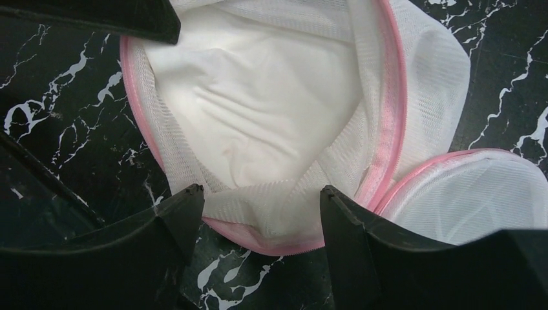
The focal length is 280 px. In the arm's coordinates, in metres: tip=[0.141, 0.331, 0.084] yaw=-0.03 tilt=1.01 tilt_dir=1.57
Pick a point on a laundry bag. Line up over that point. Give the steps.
Laundry bag: pixel (301, 97)
Where the gripper would land: (261, 191)
Gap right in the picture ≈ 0.025 m
Gap up in the picture ≈ 0.062 m
Picture right, in the arm's axes = (cos(yaw), sin(yaw)) = (cos(-0.03), sin(-0.03)) = (1.000, -0.030)
Picture up, in the arm's axes = (-sin(yaw), cos(yaw)) = (0.030, 1.000)
Move = gap right × picture right + gap up × picture up = 0.025 × (1.000, -0.030) + 0.062 × (0.030, 1.000) = (0.027, 0.061) m
New position = tip + move = (0.141, 0.331) + (0.027, 0.061) = (0.168, 0.392) m
Length of the move = √(0.027² + 0.061²) = 0.067 m
Lined up before the move (within 0.02 m)? 0.067 ≥ 0.02, so no
